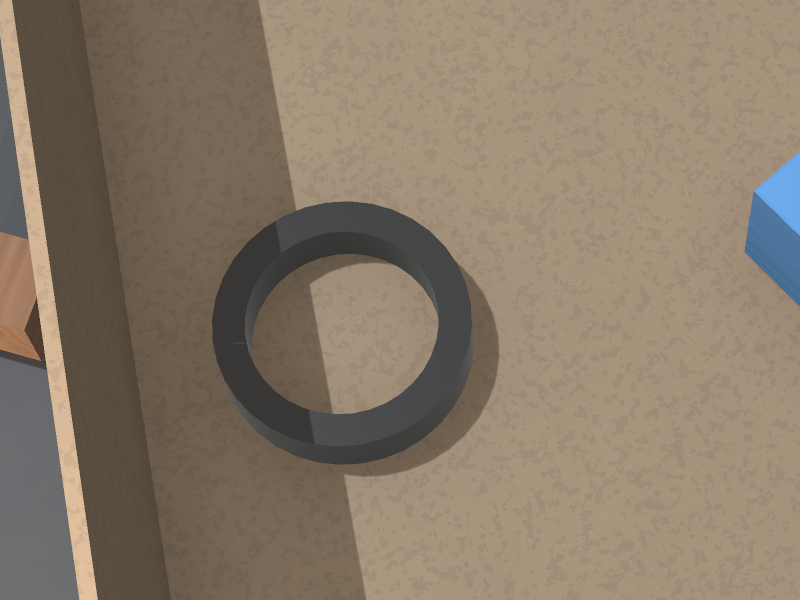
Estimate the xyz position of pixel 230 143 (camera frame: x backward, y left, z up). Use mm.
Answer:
(-1120, 70, 64)

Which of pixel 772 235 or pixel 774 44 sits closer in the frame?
pixel 772 235

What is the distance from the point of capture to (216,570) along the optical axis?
1056 mm

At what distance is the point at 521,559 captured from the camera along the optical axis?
1050 millimetres

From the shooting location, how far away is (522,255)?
1095 mm

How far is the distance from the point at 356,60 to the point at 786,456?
243 mm

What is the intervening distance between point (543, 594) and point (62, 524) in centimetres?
19.1

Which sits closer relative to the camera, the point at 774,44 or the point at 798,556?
the point at 798,556

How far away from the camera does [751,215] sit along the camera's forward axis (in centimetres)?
105.1

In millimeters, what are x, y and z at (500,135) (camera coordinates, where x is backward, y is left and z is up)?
(-1114, -41, 67)

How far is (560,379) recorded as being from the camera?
107.5 centimetres

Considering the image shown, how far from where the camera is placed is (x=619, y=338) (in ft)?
3.542

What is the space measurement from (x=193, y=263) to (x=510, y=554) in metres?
0.177

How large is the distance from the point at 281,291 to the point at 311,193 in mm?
44

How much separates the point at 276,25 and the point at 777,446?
0.898 ft

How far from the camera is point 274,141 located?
1119 mm

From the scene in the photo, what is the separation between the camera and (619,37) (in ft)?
3.694

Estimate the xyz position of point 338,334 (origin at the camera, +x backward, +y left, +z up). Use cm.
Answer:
(-108.8, 2.5, -1.4)

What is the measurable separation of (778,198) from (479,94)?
0.152 m

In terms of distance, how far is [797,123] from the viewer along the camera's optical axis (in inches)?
43.60
